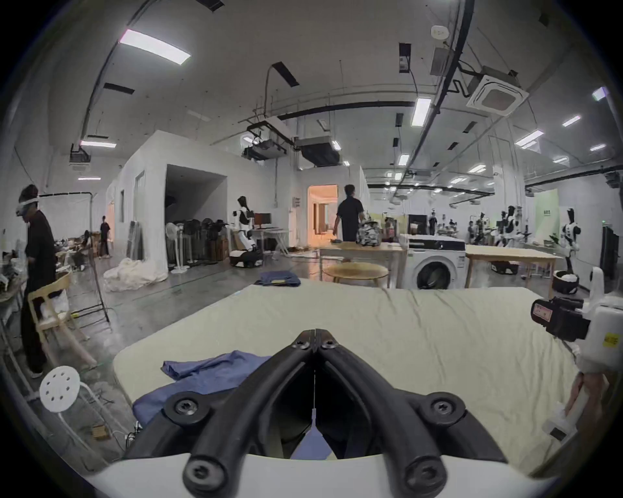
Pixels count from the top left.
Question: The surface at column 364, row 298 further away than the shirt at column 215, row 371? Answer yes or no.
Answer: yes

